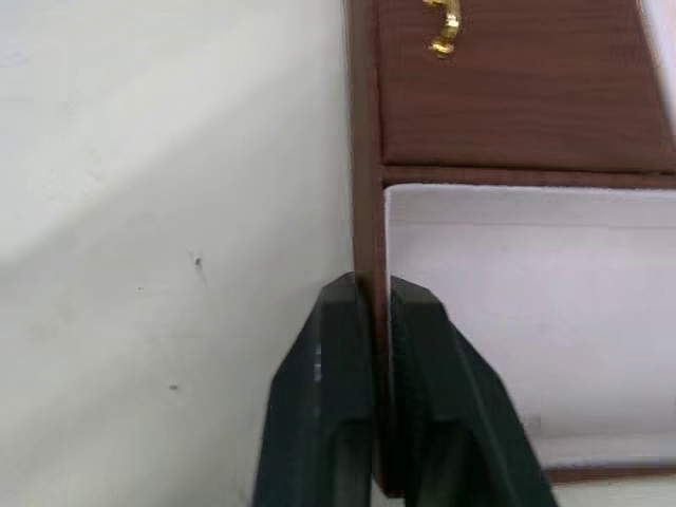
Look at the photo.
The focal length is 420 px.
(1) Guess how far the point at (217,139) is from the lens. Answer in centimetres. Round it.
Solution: Depth: 12 cm.
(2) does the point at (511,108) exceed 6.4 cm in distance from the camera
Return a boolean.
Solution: True
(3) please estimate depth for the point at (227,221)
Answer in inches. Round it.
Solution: 4 in, roughly.
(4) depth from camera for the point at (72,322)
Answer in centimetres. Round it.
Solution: Roughly 10 cm.
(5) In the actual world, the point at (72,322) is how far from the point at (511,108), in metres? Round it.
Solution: My estimate is 0.11 m.
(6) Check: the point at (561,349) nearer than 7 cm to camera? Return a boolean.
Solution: False
